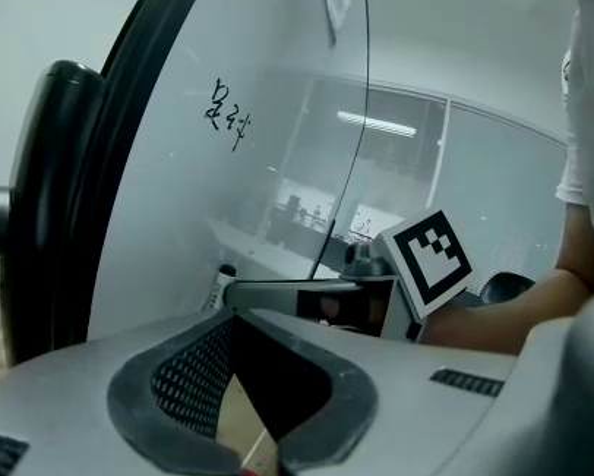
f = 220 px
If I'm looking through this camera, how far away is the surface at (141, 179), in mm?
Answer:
Around 79 mm.
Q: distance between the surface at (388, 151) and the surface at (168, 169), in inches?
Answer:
Around 78 in.
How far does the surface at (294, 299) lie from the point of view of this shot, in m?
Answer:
Around 0.17 m.
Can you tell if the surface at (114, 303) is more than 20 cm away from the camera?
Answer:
No.
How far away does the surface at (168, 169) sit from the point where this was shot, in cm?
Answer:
Around 9 cm.
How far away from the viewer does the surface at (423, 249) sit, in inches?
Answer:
Around 6 in.
